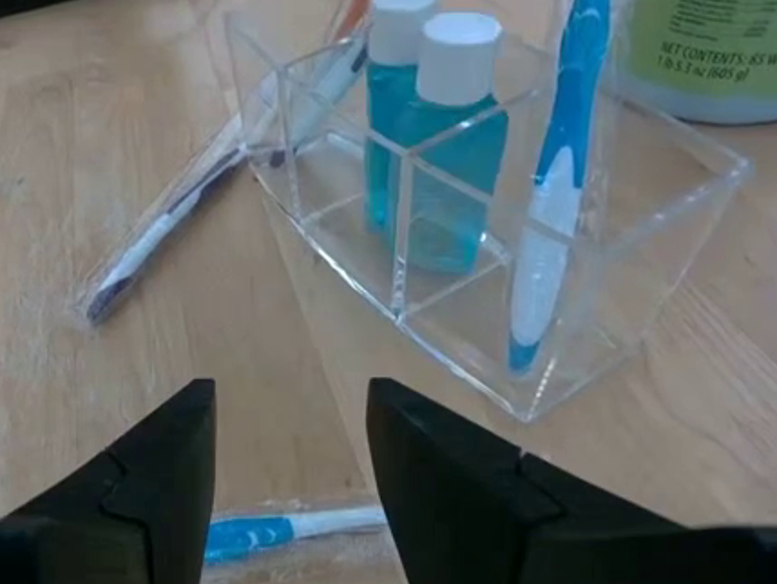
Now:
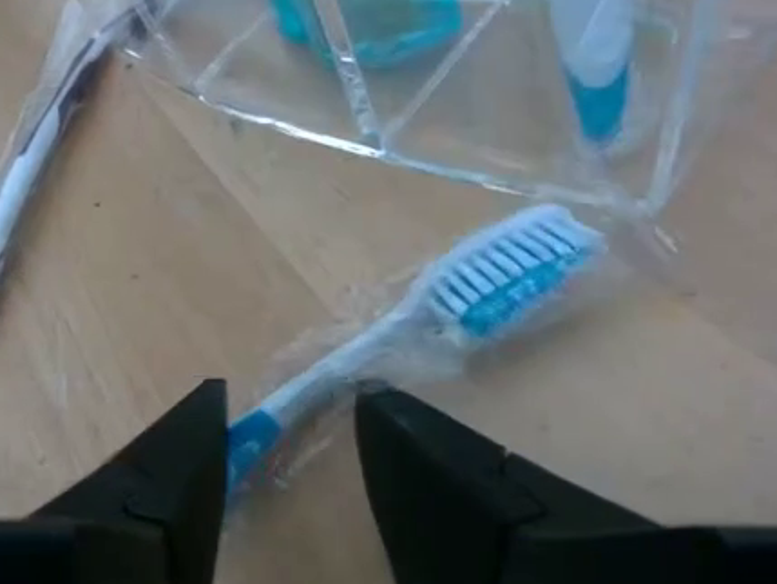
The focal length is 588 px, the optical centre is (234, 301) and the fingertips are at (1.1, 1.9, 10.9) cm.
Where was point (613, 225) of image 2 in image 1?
[507, 419]
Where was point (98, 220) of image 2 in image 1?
[205, 280]
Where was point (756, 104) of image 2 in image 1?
[603, 388]
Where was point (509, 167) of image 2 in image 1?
[469, 364]
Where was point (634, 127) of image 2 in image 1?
[534, 372]
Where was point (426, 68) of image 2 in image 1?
[444, 282]
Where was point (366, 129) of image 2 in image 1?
[395, 303]
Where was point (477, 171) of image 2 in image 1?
[450, 359]
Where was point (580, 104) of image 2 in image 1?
[511, 349]
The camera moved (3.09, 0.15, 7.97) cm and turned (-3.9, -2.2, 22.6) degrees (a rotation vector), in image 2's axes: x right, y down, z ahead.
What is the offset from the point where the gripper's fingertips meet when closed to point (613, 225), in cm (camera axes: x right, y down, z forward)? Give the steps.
In image 1: (507, 419)
Lens distortion: small
Without the rotation = (507, 419) rotated by (3.9, 2.2, -22.6) degrees = (550, 261)
Disparity in x = 550 - 613 = -63 px
Pixels from centre = 550 - 234 = 316 px
Depth = (focal length · move right - pixels from centre · move ahead) / disparity = (588 · 3.09 - 316 · 7.97) / (-63) = (1816.92 - 2518.52) / (-63) = -701.6 / (-63) = 11.1 cm
Right of the camera = (x - centre x) · depth / focal length = (613 - 234) · 11.1 / 588 = 7.2 cm
Down from the camera = (y - centre y) · depth / focal length = (225 - 301) · 11.1 / 588 = -1.4 cm
From the fingertips = (right, down, depth) - fingertips = (7.2, -1.4, 11.1) - (1.1, 1.9, 10.9) = (6.1, -3.3, 0.2) cm
Is that point where the fingertips would close? no
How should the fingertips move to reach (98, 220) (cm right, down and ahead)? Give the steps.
In image 1: (205, 280)
Lens distortion: small
Without the rotation = (205, 280) rotated by (3.9, 2.2, -22.6) degrees = (213, 249)
Disparity in x = 213 - 98 = 115 px
Pixels from centre = 213 - 234 = -21 px
Depth = (focal length · move right - pixels from centre · move ahead) / disparity = (588 · 3.09 - (-21) · 7.97) / 115 = (1816.92 - (-167.37)) / 115 = 1984.29 / 115 = 17.3 cm
Right of the camera = (x - centre x) · depth / focal length = (98 - 234) · 17.3 / 588 = -4.0 cm
Down from the camera = (y - centre y) · depth / focal length = (220 - 301) · 17.3 / 588 = -2.4 cm
From the fingertips = (right, down, depth) - fingertips = (-4.0, -2.4, 17.3) - (1.1, 1.9, 10.9) = (-5.1, -4.3, 6.4) cm
Is that point where the fingertips would close? no
